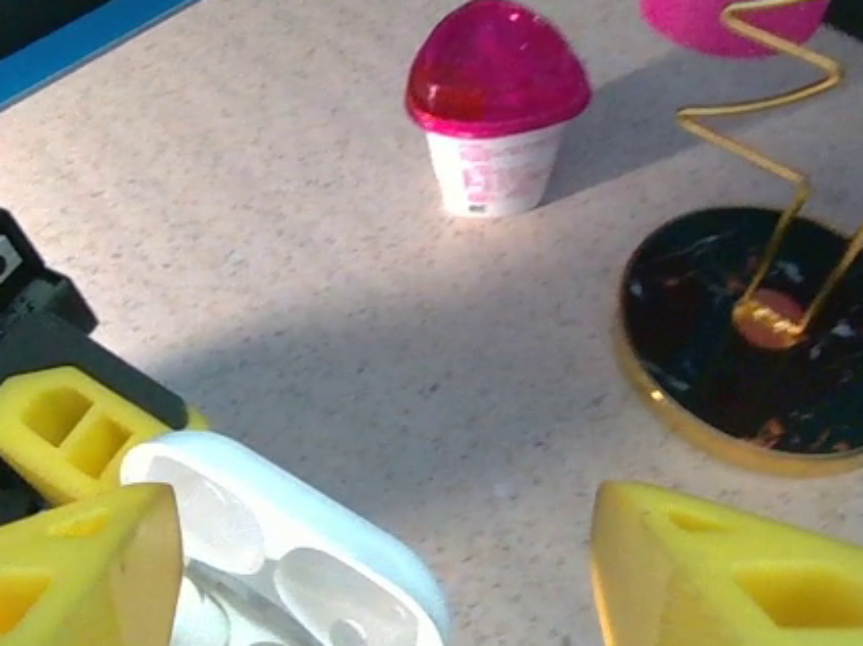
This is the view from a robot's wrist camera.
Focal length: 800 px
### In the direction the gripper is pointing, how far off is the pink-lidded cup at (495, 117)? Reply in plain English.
Roughly 330 millimetres.

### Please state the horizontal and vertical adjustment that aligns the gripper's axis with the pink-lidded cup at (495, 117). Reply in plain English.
The gripper should go 61 millimetres right and 61 millimetres down.

